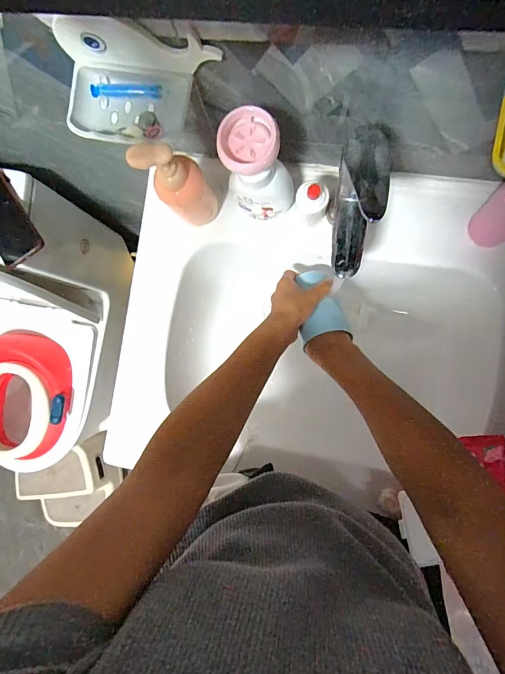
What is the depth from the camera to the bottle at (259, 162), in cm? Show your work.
Edges: (240, 106), (269, 219)
Physical span parallel to the image plane ≈ 14.3 cm
Apparent span = sqrt((269 - 240)^2 + (219 - 106)^2) = 117 px
Focal length ≈ 360 px
Depth = focal length * physical span / apparent span = 360 * 14.3 / 117 = 44.0 cm
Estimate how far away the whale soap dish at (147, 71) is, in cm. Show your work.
Edges: (65, 52), (223, 52)
Physical span parallel to the image plane ≈ 15.8 cm
Apparent span = 223 - 65 = 158 px
Depth = focal length * physical span / apparent span = 360 * 15.8 / 158 = 36.0 cm
